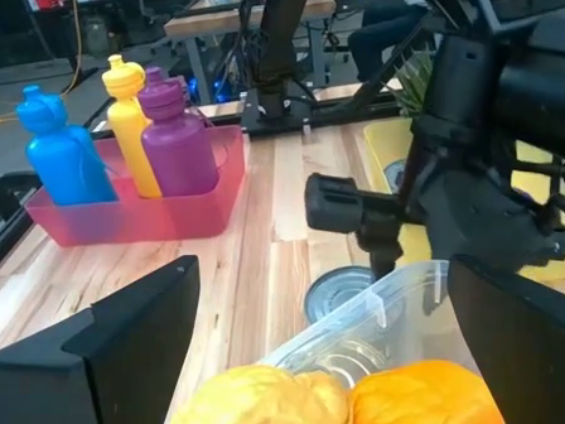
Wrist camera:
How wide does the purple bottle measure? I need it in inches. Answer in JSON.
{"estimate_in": 2.7}

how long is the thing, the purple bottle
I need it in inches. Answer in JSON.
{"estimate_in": 5.6}

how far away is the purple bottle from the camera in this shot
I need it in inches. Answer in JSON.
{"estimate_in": 17.4}

